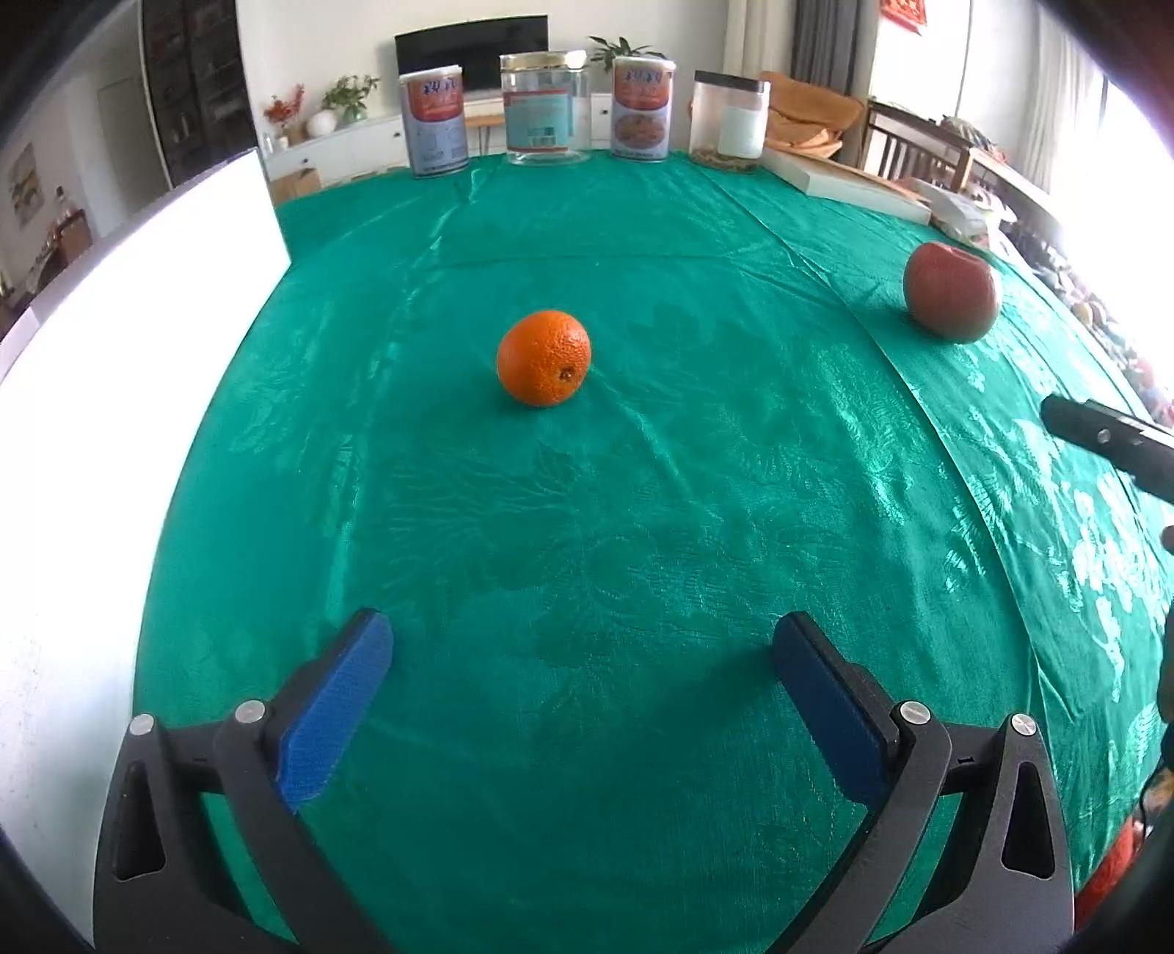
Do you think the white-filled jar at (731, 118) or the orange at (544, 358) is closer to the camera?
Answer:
The orange.
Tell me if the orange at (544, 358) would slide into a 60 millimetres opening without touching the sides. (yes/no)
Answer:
Yes.
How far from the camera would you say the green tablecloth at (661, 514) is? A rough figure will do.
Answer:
134 millimetres.
